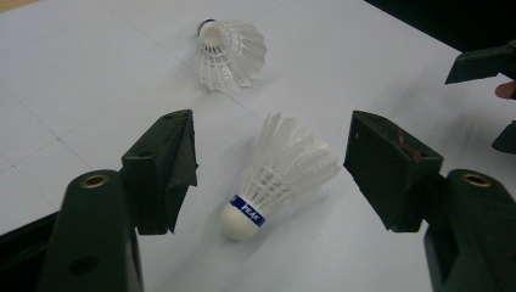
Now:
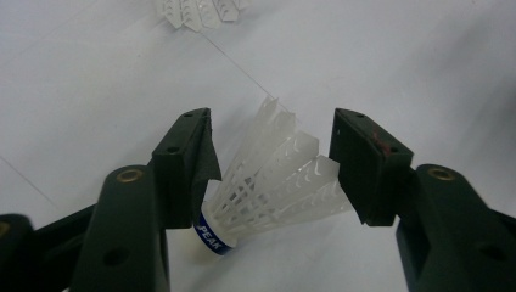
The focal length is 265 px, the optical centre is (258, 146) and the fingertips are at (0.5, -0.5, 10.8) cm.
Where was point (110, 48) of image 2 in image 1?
[167, 103]
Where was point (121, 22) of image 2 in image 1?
[174, 88]
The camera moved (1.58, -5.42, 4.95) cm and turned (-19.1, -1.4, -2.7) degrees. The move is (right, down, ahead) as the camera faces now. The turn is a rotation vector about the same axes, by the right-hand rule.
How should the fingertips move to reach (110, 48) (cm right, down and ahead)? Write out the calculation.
Same point in image 1: (167, 103)
Lens distortion: small
With the camera's turn undone = (167, 103) rotated by (19.1, 1.4, 2.7) degrees = (168, -1)
Shift in x = 168 - 110 = 58 px
Pixels from centre = 168 - 258 = -90 px
Depth = (focal length · move right - pixels from centre · move ahead) / shift = (265 · 1.58 - (-90) · 4.95) / 58 = (418.7 - (-445.5)) / 58 = 864.2 / 58 = 14.9 cm
Right of the camera = (x - centre x) · depth / focal length = (110 - 258) · 14.9 / 265 = -8.3 cm
Down from the camera = (y - centre y) · depth / focal length = (48 - 146) · 14.9 / 265 = -5.5 cm
From the fingertips = (right, down, depth) - fingertips = (-8.3, -5.5, 14.9) - (0.5, -0.5, 10.8) = (-8.8, -5.0, 4.1) cm
Would the fingertips close on that exact spot? no
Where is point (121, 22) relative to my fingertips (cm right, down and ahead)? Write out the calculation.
Same point in image 1: (174, 88)
Lens distortion: small
With the camera's turn undone = (174, 88) rotated by (19.1, 1.4, 2.7) degrees = (175, -20)
Shift in x = 175 - 121 = 54 px
Pixels from centre = 175 - 258 = -83 px
Depth = (focal length · move right - pixels from centre · move ahead) / shift = (265 · 1.58 - (-83) · 4.95) / 54 = (418.7 - (-410.85)) / 54 = 829.55 / 54 = 15.4 cm
Right of the camera ≈ -8.1 cm
Down from the camera ≈ -7.3 cm
From the fingertips = (right, down, depth) - fingertips = (-8.1, -7.3, 15.4) - (0.5, -0.5, 10.8) = (-8.6, -6.8, 4.6) cm
Would the fingertips close on that exact spot? no
